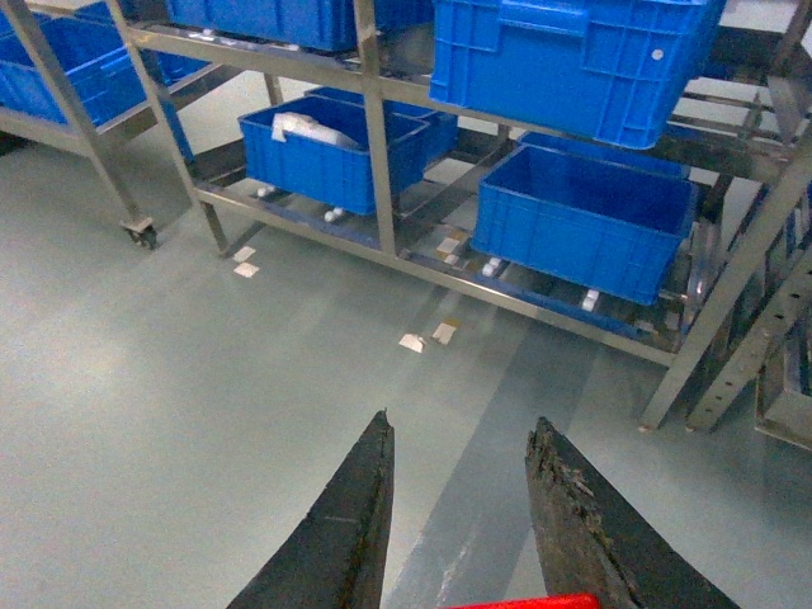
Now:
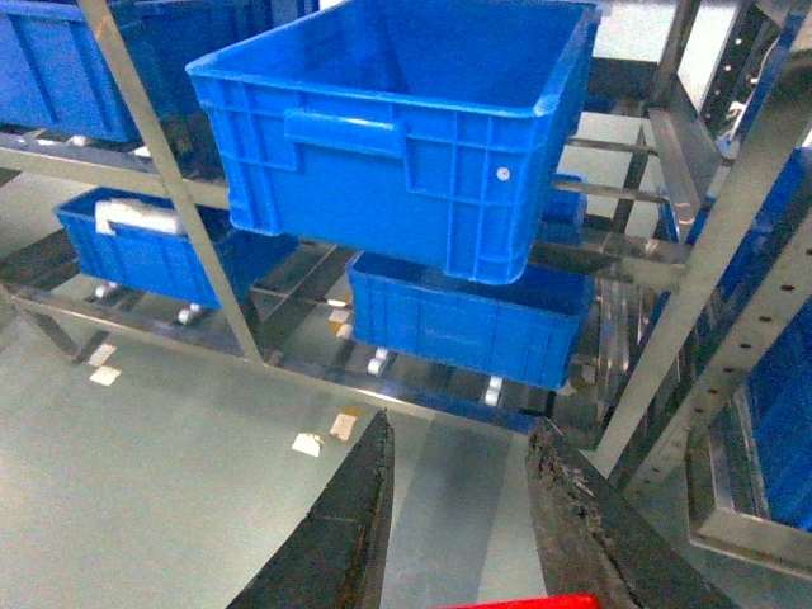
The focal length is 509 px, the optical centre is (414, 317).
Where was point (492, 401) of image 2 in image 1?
[588, 307]
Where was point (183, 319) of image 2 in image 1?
[328, 218]
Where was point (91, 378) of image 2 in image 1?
[235, 271]
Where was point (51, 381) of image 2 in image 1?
[205, 268]
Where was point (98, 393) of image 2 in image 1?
[238, 283]
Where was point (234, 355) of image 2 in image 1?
[370, 248]
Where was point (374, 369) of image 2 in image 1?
[488, 272]
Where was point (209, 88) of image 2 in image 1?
out of view
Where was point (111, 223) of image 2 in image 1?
[284, 132]
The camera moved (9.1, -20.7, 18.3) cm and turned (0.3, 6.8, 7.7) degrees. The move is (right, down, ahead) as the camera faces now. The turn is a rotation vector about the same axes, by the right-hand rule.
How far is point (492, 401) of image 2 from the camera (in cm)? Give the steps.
Match in image 1: (588, 307)
Lens distortion: small
With the camera's turn undone = (588, 307) rotated by (-0.3, -6.8, -7.7) degrees = (520, 291)
Shift in y = 291 - 401 = -110 px
Pixels from centre = 291 - 317 = -26 px
Depth = (focal length * move down - pixels from centre * move ahead) / shift = (509 * (-20.7) - (-26) * 18.3) / (-110) = (-10536.3 - (-475.8)) / (-110) = -10060.5 / (-110) = 91.5 cm
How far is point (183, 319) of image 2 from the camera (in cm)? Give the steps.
Match in image 1: (328, 218)
Lens distortion: small
With the camera's turn undone = (328, 218) rotated by (-0.3, -6.8, -7.7) degrees = (252, 235)
Shift in y = 235 - 319 = -84 px
Pixels from centre = 235 - 317 = -82 px
Depth = (focal length * move down - pixels from centre * move ahead) / shift = (509 * (-20.7) - (-82) * 18.3) / (-84) = (-10536.3 - (-1500.6)) / (-84) = -9035.7 / (-84) = 107.6 cm
